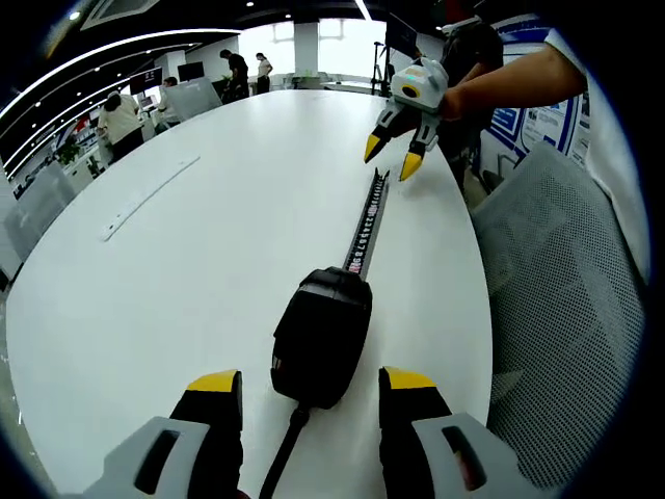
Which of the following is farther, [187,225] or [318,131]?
[318,131]

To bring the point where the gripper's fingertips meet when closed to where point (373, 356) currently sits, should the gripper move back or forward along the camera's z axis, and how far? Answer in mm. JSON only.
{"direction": "forward", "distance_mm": 52}

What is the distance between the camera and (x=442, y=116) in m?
0.26

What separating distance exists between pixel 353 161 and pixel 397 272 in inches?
10.31

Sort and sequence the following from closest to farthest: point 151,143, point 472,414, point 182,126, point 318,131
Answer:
point 472,414, point 318,131, point 151,143, point 182,126

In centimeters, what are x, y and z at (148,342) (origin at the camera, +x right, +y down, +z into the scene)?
(-17.1, 7.9, 16.1)

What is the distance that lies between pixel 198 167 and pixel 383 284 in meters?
0.43

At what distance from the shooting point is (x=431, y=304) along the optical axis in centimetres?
19.8

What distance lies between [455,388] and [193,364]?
0.23 meters

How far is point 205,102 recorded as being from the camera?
1.22 metres

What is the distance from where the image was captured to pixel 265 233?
0.838 feet

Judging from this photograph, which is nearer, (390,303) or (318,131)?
(390,303)

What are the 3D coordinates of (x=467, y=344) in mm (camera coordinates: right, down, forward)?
(143, 79, 168)

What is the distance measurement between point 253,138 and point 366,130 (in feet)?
1.02

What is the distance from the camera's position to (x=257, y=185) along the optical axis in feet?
1.07

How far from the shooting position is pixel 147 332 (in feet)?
0.55

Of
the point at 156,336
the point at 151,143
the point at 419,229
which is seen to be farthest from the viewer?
the point at 151,143

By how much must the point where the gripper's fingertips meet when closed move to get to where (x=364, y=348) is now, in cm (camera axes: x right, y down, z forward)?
(3.4, 1.3, 5.6)

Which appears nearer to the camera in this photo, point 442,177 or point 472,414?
point 472,414

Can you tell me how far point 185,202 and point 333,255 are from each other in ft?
0.85

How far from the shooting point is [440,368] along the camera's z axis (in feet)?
0.51

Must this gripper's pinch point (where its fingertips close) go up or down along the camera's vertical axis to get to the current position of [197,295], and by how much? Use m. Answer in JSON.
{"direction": "up", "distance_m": 0.025}

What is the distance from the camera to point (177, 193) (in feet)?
1.07

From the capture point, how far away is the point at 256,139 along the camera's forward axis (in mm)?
476

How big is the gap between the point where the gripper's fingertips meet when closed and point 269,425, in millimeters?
77

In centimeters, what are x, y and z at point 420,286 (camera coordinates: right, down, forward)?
(10.4, 2.4, 21.1)

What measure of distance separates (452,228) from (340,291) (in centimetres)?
25.0
